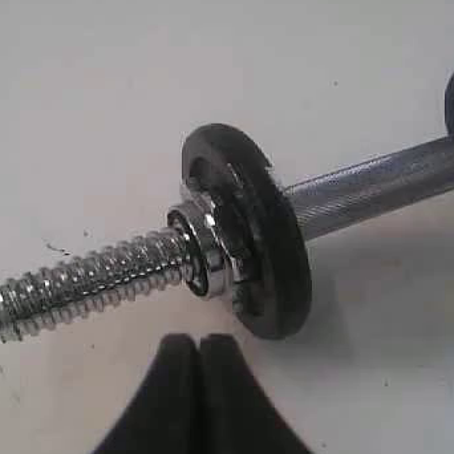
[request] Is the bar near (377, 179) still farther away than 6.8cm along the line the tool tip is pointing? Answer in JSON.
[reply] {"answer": true}
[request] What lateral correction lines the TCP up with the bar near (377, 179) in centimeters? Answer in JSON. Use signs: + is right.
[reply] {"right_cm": 7}
